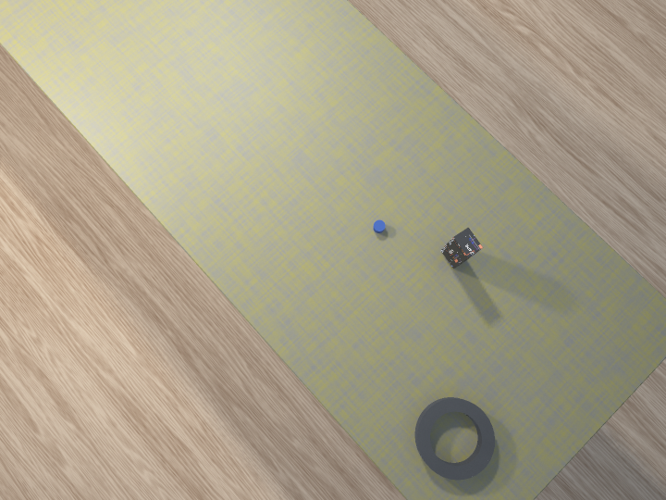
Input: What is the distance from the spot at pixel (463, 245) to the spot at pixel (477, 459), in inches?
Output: approx. 12.3 inches
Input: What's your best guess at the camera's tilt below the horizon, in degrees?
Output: approx. 78°
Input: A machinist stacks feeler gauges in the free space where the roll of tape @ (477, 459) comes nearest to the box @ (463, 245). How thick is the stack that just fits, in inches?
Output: approx. 7.8 inches
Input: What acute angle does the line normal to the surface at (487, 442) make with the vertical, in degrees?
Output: approx. 0°
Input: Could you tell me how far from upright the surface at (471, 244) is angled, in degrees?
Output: approx. 90°
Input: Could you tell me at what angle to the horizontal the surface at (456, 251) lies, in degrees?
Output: approx. 90°
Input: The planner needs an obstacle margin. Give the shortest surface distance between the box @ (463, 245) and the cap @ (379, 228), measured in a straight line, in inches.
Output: approx. 3.8 inches
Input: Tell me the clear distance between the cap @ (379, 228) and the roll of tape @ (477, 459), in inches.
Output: approx. 10.8 inches
